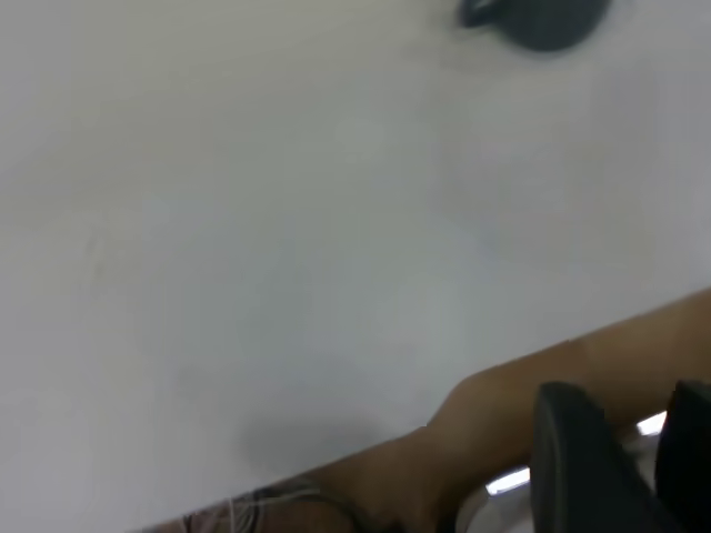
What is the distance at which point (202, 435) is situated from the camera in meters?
0.520

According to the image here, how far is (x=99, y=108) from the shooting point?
56.5cm

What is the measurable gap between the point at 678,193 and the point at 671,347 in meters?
0.124

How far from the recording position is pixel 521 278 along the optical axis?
54.1 cm

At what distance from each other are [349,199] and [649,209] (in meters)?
0.241

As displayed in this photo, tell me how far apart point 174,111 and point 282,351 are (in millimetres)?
219

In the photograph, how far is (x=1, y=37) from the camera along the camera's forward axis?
576mm

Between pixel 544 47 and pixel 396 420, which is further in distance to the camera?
pixel 544 47

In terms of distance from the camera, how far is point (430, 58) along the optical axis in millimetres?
573

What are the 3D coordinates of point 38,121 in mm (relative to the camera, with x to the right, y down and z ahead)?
(-266, -126, 564)

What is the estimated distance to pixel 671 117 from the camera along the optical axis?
0.564 meters

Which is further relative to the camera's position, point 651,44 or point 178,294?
point 651,44

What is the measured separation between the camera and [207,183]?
0.555 meters

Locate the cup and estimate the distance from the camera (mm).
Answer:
[538,21], 563 mm

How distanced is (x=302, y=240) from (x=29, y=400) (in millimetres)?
241

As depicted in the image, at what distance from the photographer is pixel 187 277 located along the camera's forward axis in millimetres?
542

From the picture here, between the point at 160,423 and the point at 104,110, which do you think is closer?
the point at 160,423

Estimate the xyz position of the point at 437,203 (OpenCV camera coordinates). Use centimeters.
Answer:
(6.0, -5.8, 55.2)
